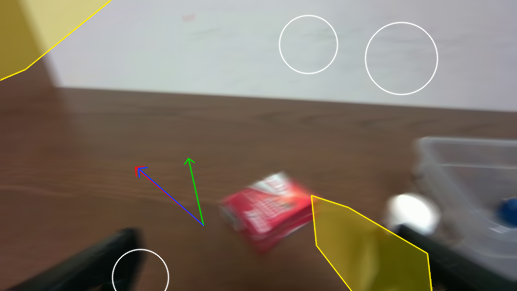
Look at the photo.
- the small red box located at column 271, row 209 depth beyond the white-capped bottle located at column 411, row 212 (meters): 0.10
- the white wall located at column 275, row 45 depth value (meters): 0.57
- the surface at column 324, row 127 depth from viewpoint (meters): 0.51
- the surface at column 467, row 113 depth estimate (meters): 0.58
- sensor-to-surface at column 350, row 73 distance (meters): 0.59
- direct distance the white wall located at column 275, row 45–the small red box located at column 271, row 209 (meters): 0.41
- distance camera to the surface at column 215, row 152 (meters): 0.43
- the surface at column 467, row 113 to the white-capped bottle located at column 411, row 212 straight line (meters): 0.55
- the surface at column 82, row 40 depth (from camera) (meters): 0.61
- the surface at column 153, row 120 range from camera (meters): 0.52
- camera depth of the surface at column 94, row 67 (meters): 0.64
